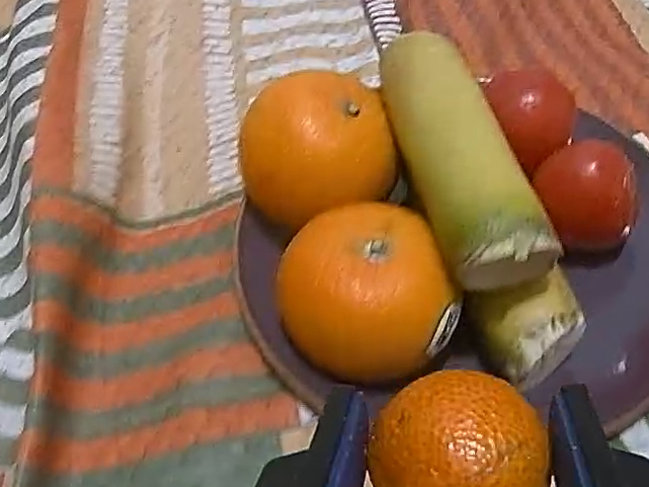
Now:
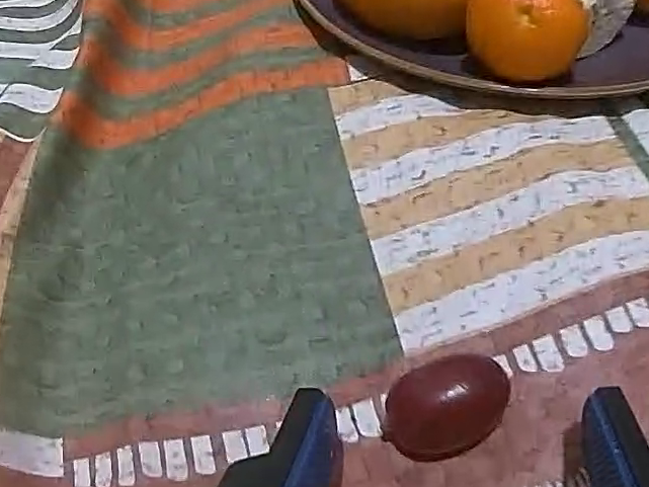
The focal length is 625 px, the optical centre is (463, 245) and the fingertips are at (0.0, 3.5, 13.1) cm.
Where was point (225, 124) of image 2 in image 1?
[183, 474]
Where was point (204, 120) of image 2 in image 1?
[163, 464]
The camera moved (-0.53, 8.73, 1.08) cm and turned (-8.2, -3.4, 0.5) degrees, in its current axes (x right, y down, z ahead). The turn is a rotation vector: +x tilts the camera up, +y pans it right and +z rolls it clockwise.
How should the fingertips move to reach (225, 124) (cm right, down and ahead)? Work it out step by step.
Same point in image 1: (183, 474)
Lens distortion: too large to triangulate
Depth ≈ 18.7 cm
Right of the camera ≈ -7.6 cm
Down from the camera ≈ -3.9 cm
From the fingertips = (right, down, depth) - fingertips = (-7.6, -3.9, 18.7) - (0.0, 3.5, 13.1) = (-7.6, -7.4, 5.6) cm
Between the fingers? no
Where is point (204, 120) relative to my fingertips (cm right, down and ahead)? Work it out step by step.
Same point in image 1: (163, 464)
Lens distortion: too large to triangulate
Depth ≈ 18.8 cm
Right of the camera ≈ -8.4 cm
Down from the camera ≈ -4.1 cm
From the fingertips = (right, down, depth) - fingertips = (-8.4, -4.1, 18.8) - (0.0, 3.5, 13.1) = (-8.4, -7.6, 5.7) cm
Between the fingers? no
